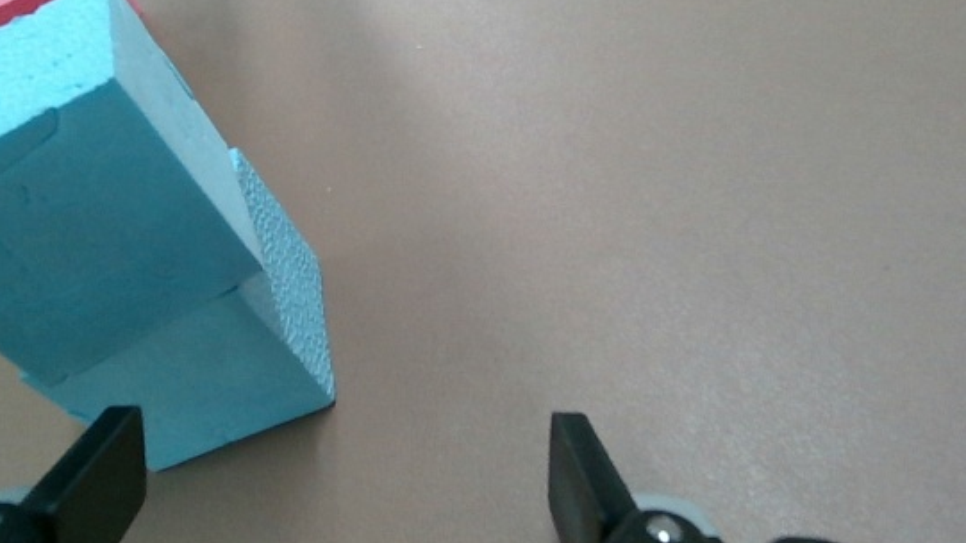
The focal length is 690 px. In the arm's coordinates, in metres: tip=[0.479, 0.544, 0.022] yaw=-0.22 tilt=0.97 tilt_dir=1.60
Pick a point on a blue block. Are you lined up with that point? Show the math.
Blue block: at (43, 184)
Spot straight below the gripper: (397, 474)
Error right in the image ~ -0.032 m
Error up in the image ~ 0.019 m
Image right, in the arm's axes = (cos(yaw), sin(yaw)) = (cos(-0.22), sin(-0.22)) = (0.976, -0.218)
Image up, in the arm's axes = (-sin(yaw), cos(yaw)) = (0.218, 0.976)
Move = error right * image right + error up * image up = -0.032 * (0.976, -0.218) + 0.019 * (0.218, 0.976) = (-0.027, 0.026) m
New position = tip + move = (0.479, 0.544) + (-0.027, 0.026) = (0.452, 0.570) m
Distance to move = sqrt((-0.027)**2 + 0.026**2) = 0.037 m
Lined up (within 0.02 m)? 0.037 >= 0.02, so no
